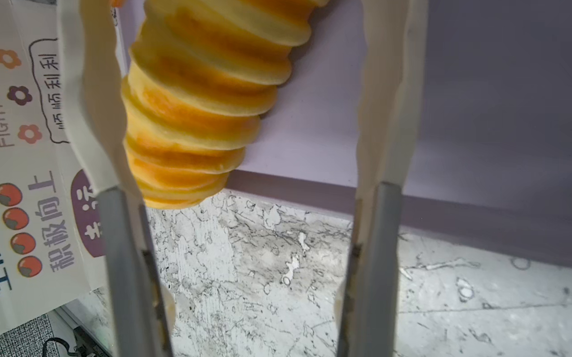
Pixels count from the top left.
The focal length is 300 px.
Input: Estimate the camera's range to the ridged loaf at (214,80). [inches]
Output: ~4.7 in
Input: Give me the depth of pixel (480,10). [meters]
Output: ~0.106 m
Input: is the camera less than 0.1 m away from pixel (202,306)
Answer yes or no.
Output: No
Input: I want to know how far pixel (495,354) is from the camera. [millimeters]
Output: ~126 mm
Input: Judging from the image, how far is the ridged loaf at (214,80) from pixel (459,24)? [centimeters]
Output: ~8.7 cm
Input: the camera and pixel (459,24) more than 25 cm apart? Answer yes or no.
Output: No
